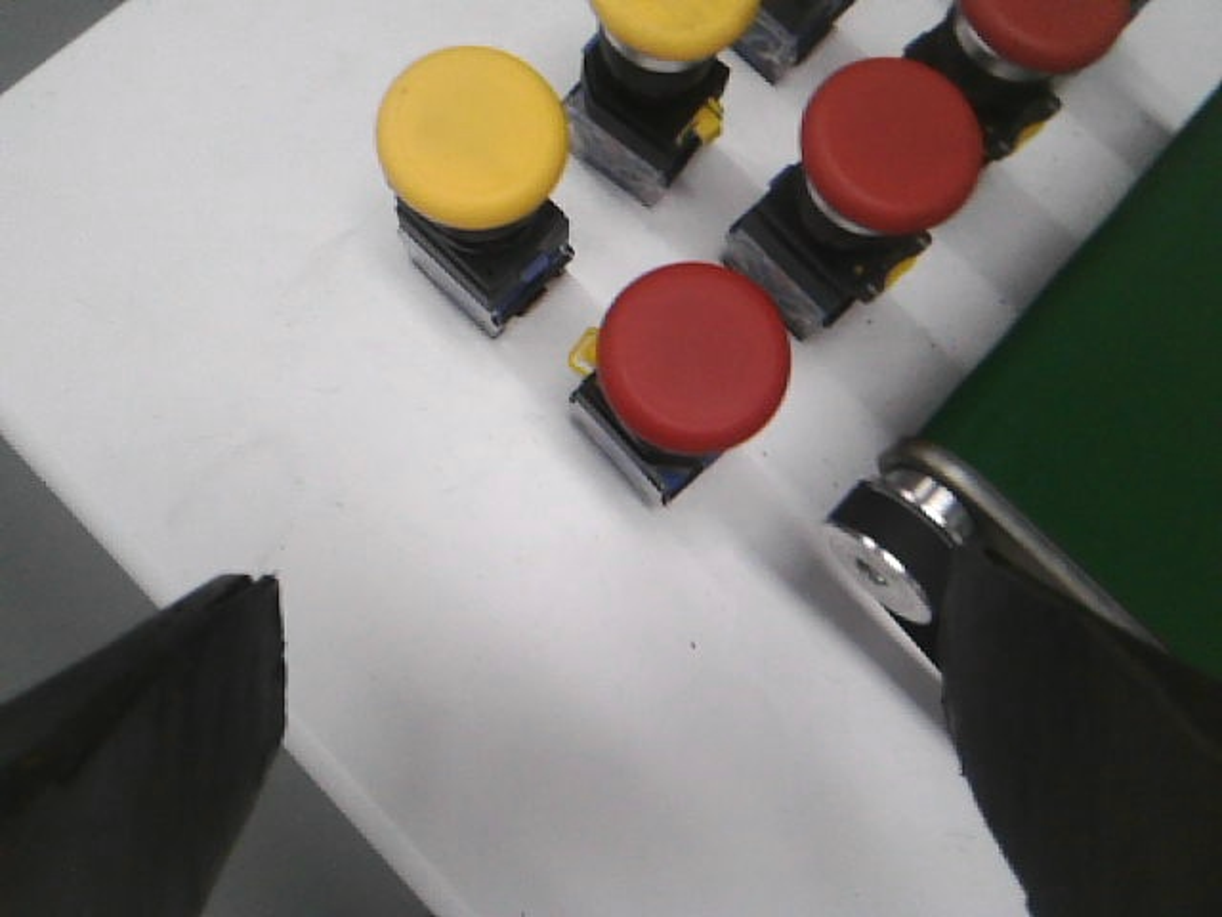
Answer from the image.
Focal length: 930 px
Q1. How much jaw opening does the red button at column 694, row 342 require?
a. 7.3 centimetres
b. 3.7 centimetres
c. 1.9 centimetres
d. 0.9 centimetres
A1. b.

